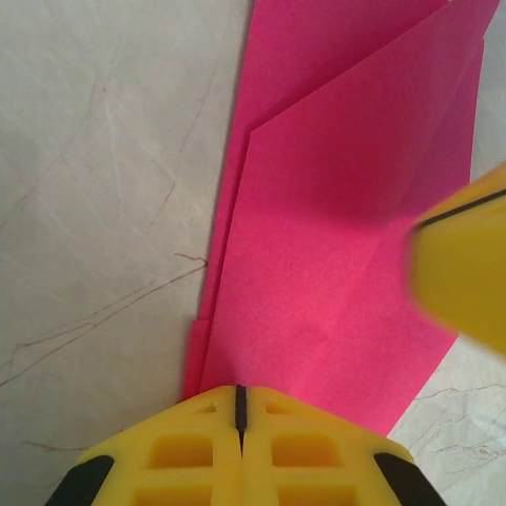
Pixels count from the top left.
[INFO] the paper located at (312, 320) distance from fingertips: 3 cm.
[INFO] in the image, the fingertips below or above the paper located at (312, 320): Below.
